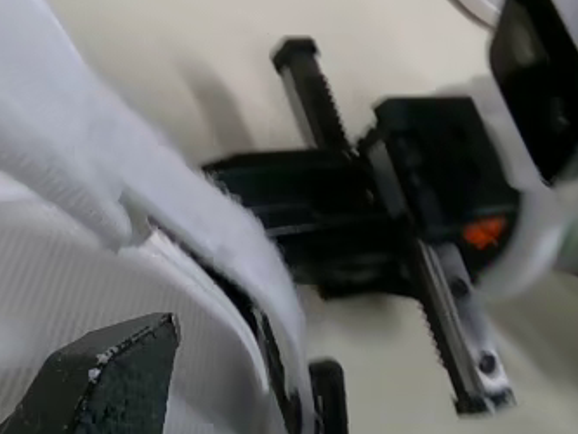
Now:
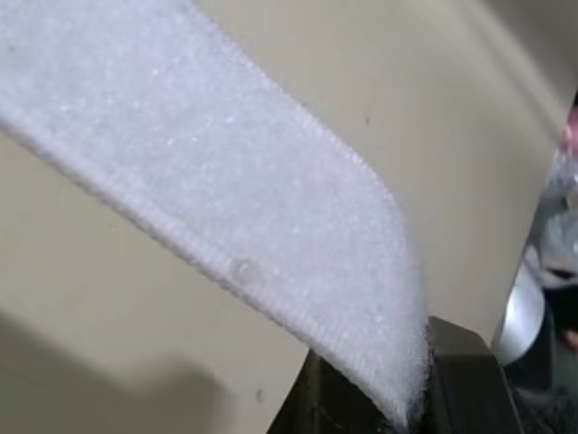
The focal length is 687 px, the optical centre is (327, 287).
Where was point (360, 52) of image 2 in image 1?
out of view
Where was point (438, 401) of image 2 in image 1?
on the gripper
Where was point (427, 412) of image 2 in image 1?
on the gripper
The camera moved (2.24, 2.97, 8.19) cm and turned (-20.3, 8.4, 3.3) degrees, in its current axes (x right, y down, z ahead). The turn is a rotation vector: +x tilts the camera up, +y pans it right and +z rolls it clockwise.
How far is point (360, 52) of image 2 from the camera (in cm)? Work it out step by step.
In image 1: out of view, so can't triangulate
Depth ~ 16.7 cm
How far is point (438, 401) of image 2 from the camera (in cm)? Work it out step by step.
In image 1: it moves with the camera, so can't triangulate
Depth ~ 6.8 cm
